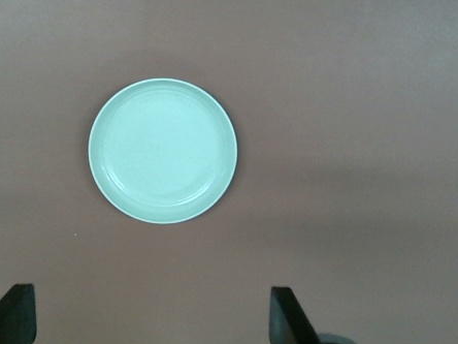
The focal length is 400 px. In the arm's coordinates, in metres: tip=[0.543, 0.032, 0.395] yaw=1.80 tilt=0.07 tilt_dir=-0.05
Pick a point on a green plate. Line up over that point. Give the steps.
Green plate: at (163, 151)
Going straight down, the gripper lands at: (177, 141)
Error right in the image ≈ -0.020 m
Error up in the image ≈ -0.013 m
Image right, in the arm's axes = (cos(yaw), sin(yaw)) = (cos(1.80), sin(1.80)) = (-0.227, 0.974)
Image up, in the arm's axes = (-sin(yaw), cos(yaw)) = (-0.974, -0.227)
Move = error right · image right + error up · image up = -0.020 · (-0.227, 0.974) + (-0.013) · (-0.974, -0.227) = (0.017, -0.017) m
Target = tip + move = (0.543, 0.032) + (0.017, -0.017) = (0.560, 0.015) m
Distance to move = √(0.017² + (-0.017)²) = 0.024 m
Already lined up (within 0.02 m)? 0.024 ≥ 0.02, so no
